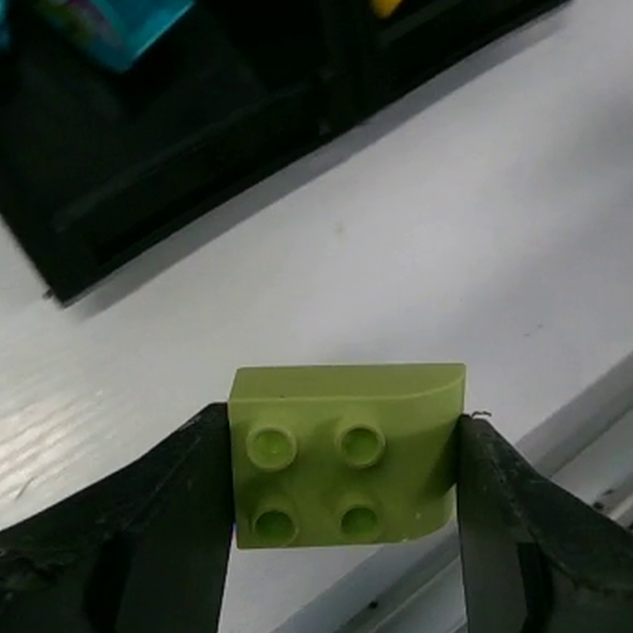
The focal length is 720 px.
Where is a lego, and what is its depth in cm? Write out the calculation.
Location: (345, 461)
Endpoints: (346, 367), (349, 544)
Size in pixels = √((349 - 346)² + (544 - 367)²) = 177 px
Physical size ≈ 3.4 cm
Depth = focal length × physical size / size in pixels = 720 × 3.4 / 177 = 13.8 cm
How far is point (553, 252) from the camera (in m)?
0.307
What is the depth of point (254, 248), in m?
0.264
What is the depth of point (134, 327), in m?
0.246
